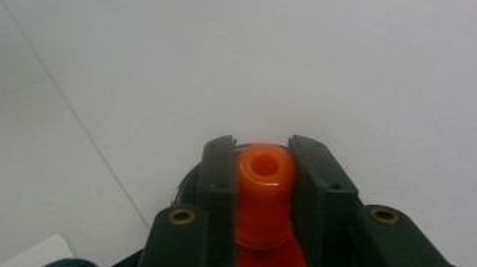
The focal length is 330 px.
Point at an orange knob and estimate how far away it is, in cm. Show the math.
Position in the image: (263, 161)
Opposite edges: (264, 249), (266, 145)
Size in the image = sqrt((266 - 264)^2 + (249 - 145)^2) = 104 px
True size ≈ 3.1 cm
Depth = focal length * true size / size in the image = 330 * 3.1 / 104 = 9.8 cm
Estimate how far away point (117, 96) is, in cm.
18.0
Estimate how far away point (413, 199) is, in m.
0.135
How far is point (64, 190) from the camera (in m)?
0.140
